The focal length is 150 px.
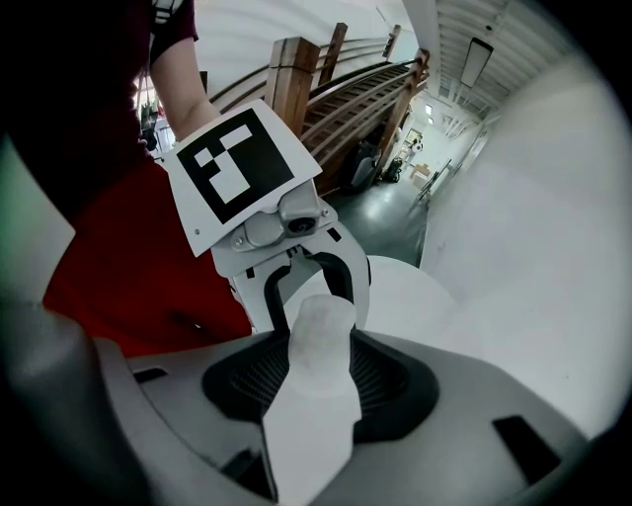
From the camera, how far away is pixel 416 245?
1.83 m

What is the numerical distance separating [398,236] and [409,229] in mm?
342

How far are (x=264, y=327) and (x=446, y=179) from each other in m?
3.81

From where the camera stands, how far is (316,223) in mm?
112

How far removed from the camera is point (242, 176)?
0.293ft

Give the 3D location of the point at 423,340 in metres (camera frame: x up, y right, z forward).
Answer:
(-0.178, 0.215, 0.243)

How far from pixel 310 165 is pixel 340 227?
2.31 inches

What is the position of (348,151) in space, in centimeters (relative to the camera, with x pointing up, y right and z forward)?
(116.4, 34.5, 149.7)

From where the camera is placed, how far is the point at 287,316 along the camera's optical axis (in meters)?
0.23

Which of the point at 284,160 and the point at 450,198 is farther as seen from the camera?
the point at 450,198

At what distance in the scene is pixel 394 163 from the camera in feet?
8.92

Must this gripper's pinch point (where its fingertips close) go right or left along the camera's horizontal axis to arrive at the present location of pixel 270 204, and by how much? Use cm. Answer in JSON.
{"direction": "left", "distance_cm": 2.6}

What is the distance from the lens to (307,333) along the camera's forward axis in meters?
0.09

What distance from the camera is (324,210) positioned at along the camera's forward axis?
130 mm

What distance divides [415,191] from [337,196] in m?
2.36

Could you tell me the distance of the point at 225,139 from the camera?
0.08 meters

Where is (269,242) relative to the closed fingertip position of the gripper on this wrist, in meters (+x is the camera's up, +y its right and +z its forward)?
(0.062, -0.032, 0.008)

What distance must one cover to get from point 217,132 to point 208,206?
52 mm

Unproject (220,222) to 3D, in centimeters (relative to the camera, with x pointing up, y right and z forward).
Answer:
(2.1, -6.8, 9.2)

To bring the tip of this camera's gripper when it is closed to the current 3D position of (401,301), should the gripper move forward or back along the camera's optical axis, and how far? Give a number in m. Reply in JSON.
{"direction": "forward", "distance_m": 0.180}

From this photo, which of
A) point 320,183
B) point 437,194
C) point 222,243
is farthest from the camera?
point 437,194

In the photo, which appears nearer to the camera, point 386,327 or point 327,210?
point 327,210

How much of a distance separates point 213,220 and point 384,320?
0.30 meters

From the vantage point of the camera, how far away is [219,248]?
116mm

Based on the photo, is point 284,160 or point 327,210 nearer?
point 284,160

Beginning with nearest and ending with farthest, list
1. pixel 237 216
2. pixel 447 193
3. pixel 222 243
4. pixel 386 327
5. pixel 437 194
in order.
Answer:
1. pixel 237 216
2. pixel 222 243
3. pixel 386 327
4. pixel 447 193
5. pixel 437 194

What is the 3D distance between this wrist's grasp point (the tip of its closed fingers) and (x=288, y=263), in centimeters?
5.2
